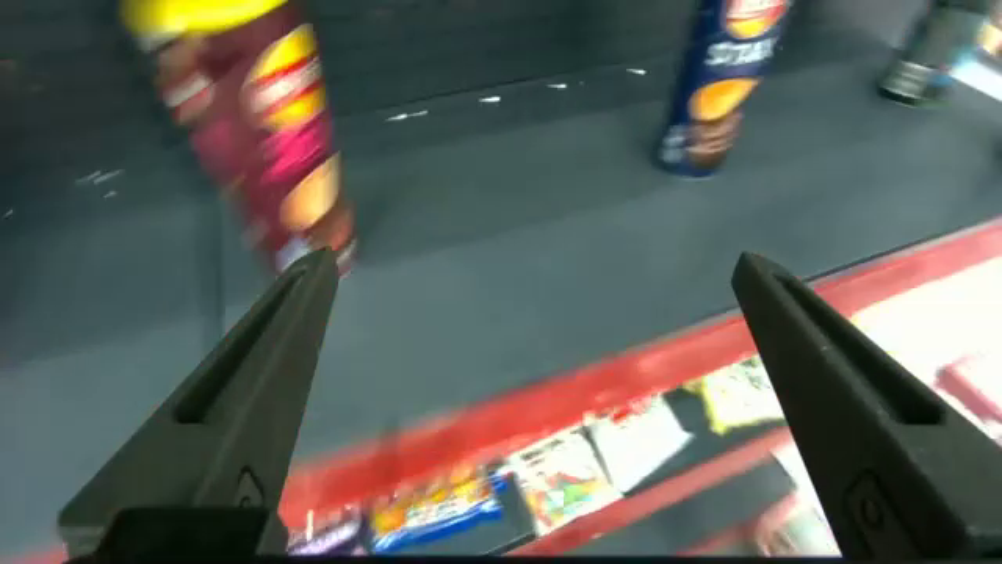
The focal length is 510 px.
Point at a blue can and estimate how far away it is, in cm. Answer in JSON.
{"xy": [720, 79], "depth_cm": 40.6}
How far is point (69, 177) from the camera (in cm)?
43.3
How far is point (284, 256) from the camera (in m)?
0.362
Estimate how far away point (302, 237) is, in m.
0.351
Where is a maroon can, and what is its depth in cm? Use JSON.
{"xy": [257, 127], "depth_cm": 28.7}
